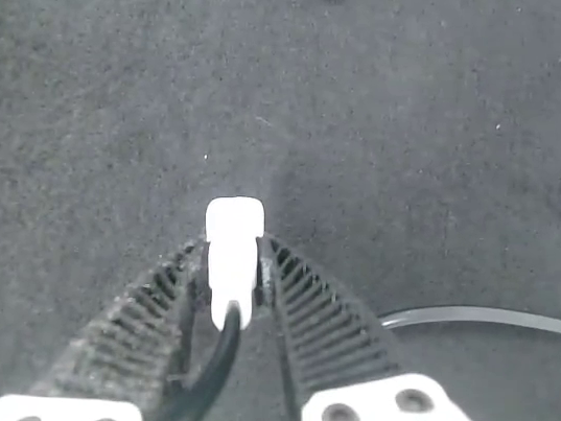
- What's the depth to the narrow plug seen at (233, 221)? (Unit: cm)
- Around 12.7 cm.
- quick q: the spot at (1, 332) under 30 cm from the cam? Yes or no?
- Yes.
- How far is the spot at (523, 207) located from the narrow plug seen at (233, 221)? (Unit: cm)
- Around 11.5 cm.
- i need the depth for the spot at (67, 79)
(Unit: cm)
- Around 15.8 cm.
